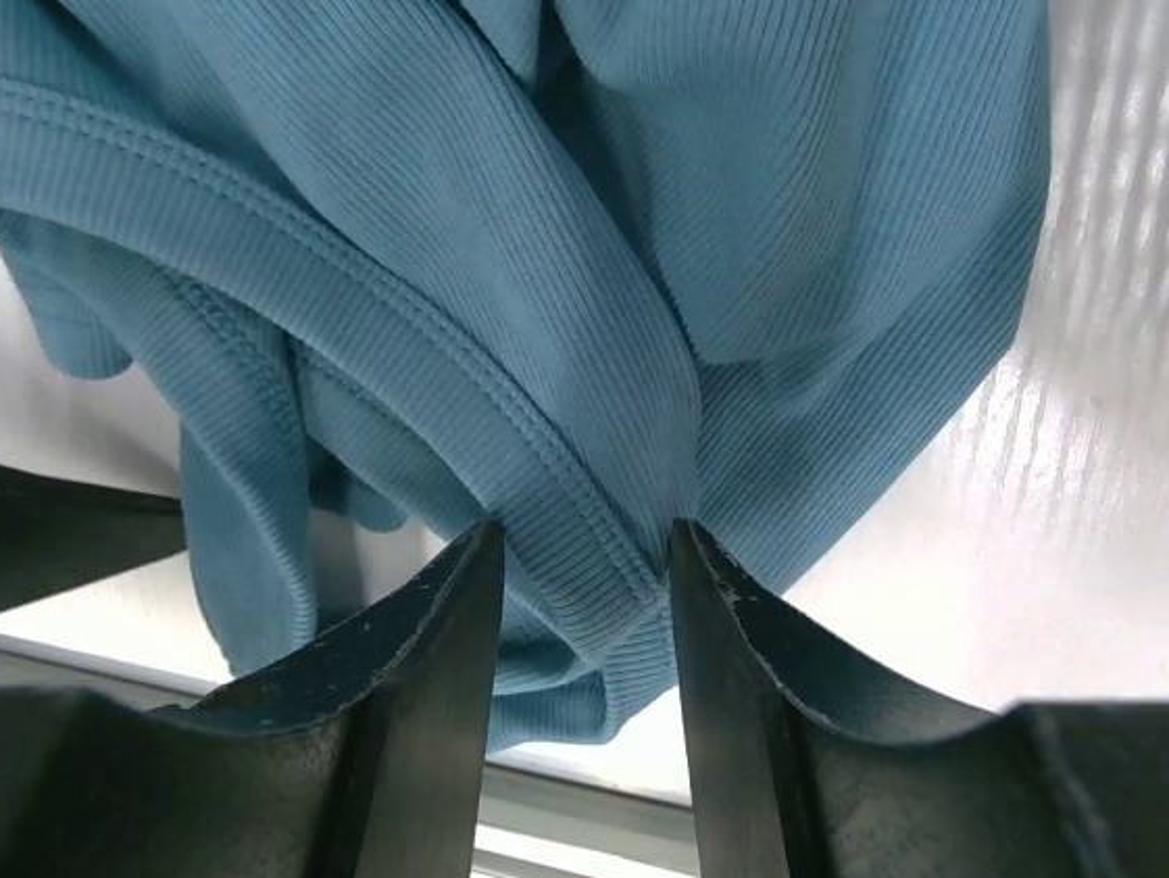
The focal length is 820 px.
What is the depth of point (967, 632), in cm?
17.4
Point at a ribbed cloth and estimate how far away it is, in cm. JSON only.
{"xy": [586, 230], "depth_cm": 13.2}
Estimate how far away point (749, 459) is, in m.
0.16
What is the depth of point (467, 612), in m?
0.11
